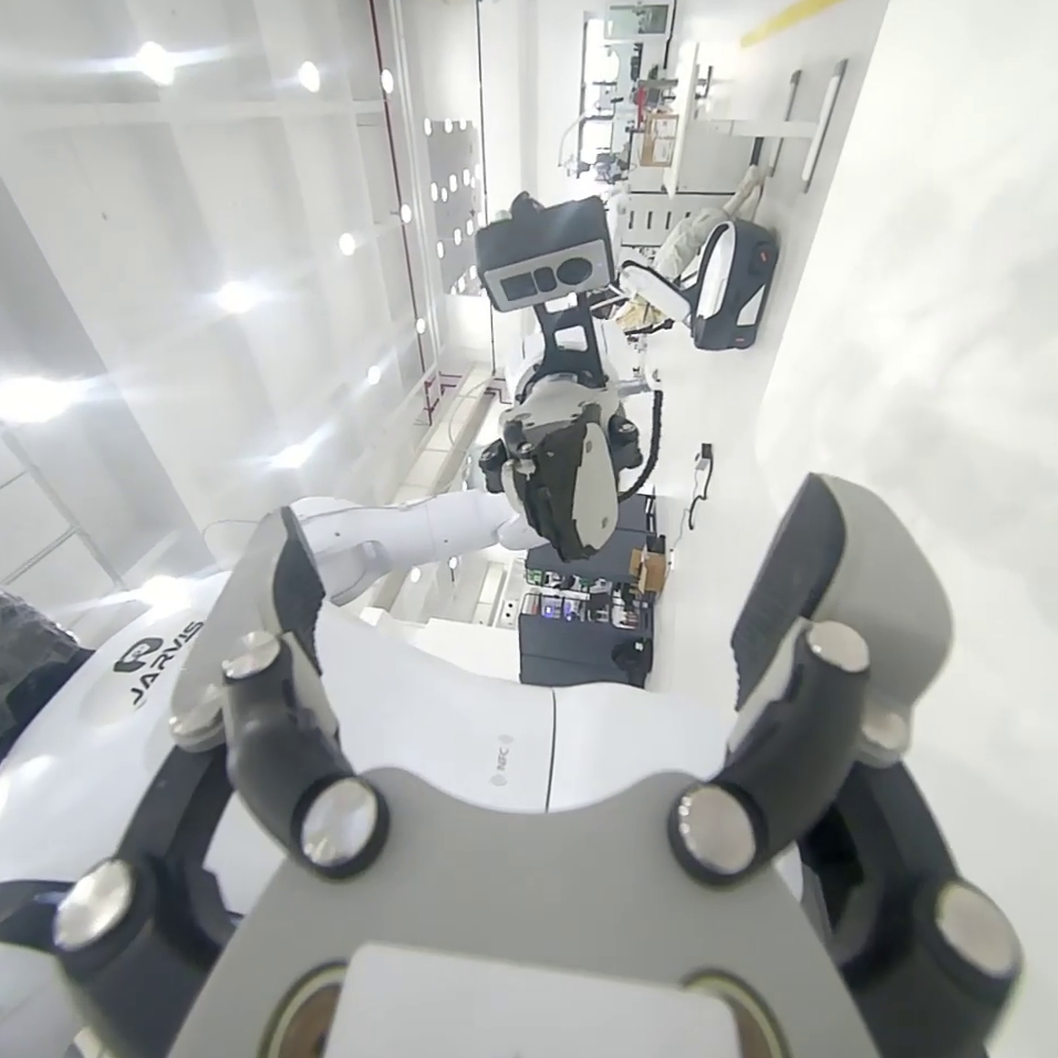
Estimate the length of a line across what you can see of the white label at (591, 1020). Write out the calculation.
Physical size ≈ 3.7 cm
Edge pixels: (335, 1020), (733, 1020)
Size in pixels = 733 - 335 = 398 px
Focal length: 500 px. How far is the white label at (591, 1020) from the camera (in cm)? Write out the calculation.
Depth = focal length × physical size / size in pixels = 500 × 3.7 / 398 = 4.6 cm
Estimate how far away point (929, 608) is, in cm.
7.5
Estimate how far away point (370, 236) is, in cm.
607.3
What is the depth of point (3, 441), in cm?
354.8
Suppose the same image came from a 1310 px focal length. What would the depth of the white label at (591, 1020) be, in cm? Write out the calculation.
Depth = focal length × physical size / size in pixels = 1310 × 3.7 / 398 = 12.2 cm
